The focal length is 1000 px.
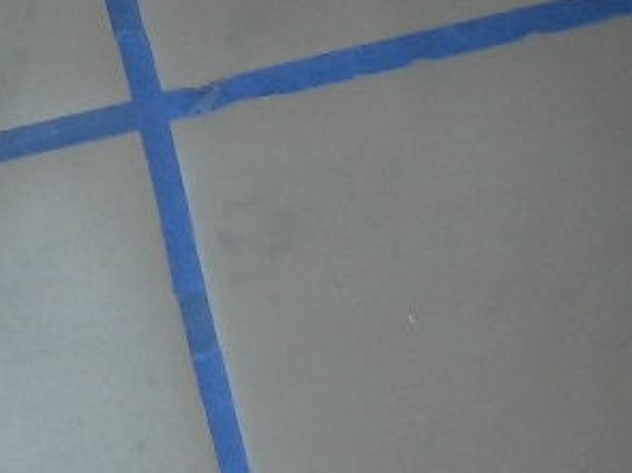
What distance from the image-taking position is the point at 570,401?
35.4 centimetres

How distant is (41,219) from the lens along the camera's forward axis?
320 millimetres

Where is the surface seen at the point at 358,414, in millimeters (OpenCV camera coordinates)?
(14, 60, 348)

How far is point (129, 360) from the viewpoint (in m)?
0.335

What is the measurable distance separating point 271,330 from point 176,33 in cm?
10.4

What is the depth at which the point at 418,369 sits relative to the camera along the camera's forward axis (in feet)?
1.134

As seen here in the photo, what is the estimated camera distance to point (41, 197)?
0.318 metres

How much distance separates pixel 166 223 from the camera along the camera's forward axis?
1.065ft

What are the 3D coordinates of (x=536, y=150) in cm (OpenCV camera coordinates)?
(7.0, -2.8, 33.1)

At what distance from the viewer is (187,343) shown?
0.336 m

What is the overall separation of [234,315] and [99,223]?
5.5cm

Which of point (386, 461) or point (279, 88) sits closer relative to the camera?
point (279, 88)

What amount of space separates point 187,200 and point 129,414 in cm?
7.8

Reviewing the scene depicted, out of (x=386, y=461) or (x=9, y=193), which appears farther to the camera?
(x=386, y=461)

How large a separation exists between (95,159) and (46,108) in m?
0.023

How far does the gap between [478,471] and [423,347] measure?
49 millimetres

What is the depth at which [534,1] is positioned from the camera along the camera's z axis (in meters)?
0.318

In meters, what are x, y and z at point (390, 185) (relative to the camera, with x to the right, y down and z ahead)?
(0.024, -0.017, 0.329)

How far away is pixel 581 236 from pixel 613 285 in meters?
0.020

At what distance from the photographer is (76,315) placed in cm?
33.0
